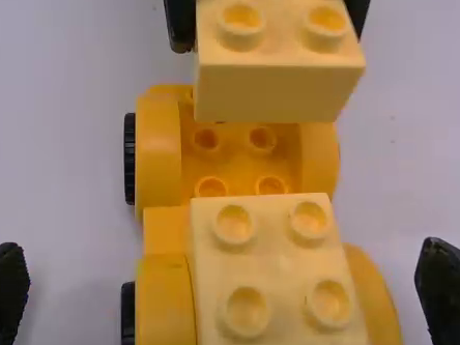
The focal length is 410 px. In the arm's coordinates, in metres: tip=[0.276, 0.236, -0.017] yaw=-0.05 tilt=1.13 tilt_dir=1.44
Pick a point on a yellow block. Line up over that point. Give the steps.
Yellow block: at (188, 159)
Going straight down, the gripper lands at: (220, 263)
Offset right in the image ≈ -0.009 m
Offset up in the image ≈ 0.029 m
Image right, in the arm's axes = (cos(yaw), sin(yaw)) = (cos(-0.05), sin(-0.05)) = (0.999, -0.050)
Image up, in the arm's axes = (-sin(yaw), cos(yaw)) = (0.050, 0.999)
Move = offset right × image right + offset up × image up = -0.009 × (0.999, -0.050) + 0.029 × (0.050, 0.999) = (-0.008, 0.029) m
Target = tip + move = (0.276, 0.236) + (-0.008, 0.029) = (0.268, 0.265) m
Length of the move = √((-0.008)² + 0.029²) = 0.030 m
Lined up already (within 0.02 m)? 0.030 ≥ 0.02, so no
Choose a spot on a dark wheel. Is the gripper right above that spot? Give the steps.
Dark wheel: at (130, 119)
Going straight down, the gripper lands at: (220, 263)
Offset right in the image ≈ -0.026 m
Offset up in the image ≈ 0.039 m
Image right, in the arm's axes = (cos(yaw), sin(yaw)) = (cos(-0.05), sin(-0.05)) = (0.999, -0.050)
Image up, in the arm's axes = (-sin(yaw), cos(yaw)) = (0.050, 0.999)
Move = offset right × image right + offset up × image up = -0.026 × (0.999, -0.050) + 0.039 × (0.050, 0.999) = (-0.024, 0.040) m
Target = tip + move = (0.276, 0.236) + (-0.024, 0.040) = (0.252, 0.276) m
Length of the move = √((-0.024)² + 0.040²) = 0.047 m
Lined up (within 0.02 m)? 0.047 ≥ 0.02, so no
